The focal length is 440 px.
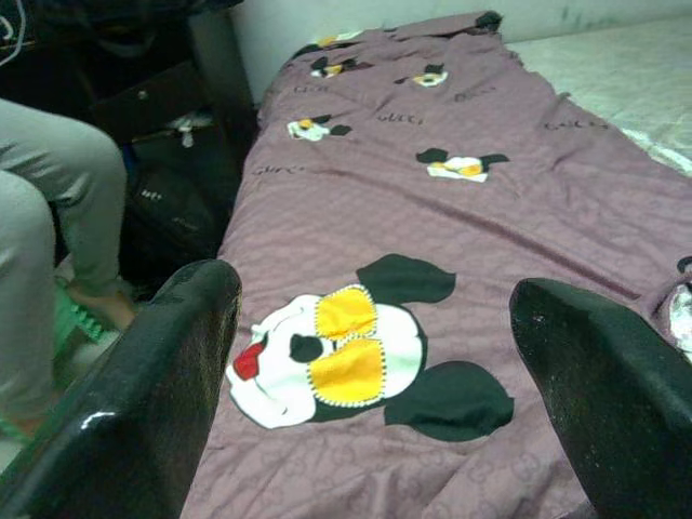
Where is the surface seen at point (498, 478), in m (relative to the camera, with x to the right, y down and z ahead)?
(0.086, 0.124, 0.248)

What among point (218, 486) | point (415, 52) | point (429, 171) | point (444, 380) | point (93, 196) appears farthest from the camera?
point (415, 52)

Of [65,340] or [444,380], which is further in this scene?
[65,340]

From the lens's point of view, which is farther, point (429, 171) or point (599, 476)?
point (429, 171)

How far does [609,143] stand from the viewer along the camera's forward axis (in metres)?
0.668

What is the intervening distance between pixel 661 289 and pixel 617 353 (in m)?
0.375

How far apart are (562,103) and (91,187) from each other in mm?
891

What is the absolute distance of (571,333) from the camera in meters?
0.077

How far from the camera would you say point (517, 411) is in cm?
33.1

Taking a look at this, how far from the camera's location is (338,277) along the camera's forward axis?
50.3 cm

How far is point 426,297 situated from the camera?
45.1 cm

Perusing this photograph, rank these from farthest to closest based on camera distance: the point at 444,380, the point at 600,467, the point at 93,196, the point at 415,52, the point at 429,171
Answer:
1. the point at 415,52
2. the point at 93,196
3. the point at 429,171
4. the point at 444,380
5. the point at 600,467

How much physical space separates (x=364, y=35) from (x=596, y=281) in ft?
3.566

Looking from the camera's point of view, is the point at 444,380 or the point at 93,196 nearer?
the point at 444,380

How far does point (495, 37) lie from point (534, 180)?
767 millimetres

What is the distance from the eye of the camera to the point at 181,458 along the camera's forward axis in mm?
70

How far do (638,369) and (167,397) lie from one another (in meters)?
0.066

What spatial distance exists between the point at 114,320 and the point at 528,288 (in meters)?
1.148

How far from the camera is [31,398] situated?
0.755 metres

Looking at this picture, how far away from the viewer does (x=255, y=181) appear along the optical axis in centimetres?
76.9

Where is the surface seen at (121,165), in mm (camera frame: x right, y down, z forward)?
(-444, -184, 874)

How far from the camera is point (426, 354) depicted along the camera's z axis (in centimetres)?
39.2

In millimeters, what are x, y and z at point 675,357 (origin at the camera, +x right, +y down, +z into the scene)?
(47, 14, 62)
